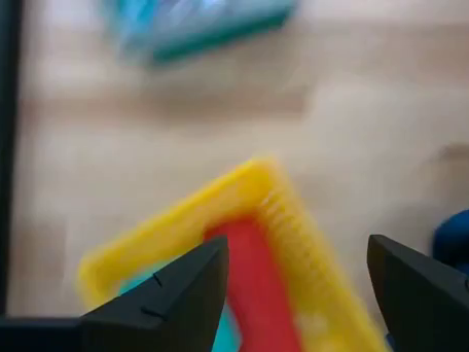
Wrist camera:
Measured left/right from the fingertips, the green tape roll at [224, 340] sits 0.034 m left.
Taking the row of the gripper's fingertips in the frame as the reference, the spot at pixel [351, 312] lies below it.
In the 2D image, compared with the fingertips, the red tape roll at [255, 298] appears lower.
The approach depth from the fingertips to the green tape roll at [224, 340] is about 0.036 m.
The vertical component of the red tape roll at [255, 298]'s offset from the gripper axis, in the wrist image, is 0.063 m down.
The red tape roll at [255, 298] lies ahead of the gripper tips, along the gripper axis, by 0.053 m.
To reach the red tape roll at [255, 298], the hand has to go left.
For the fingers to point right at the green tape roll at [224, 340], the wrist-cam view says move down.
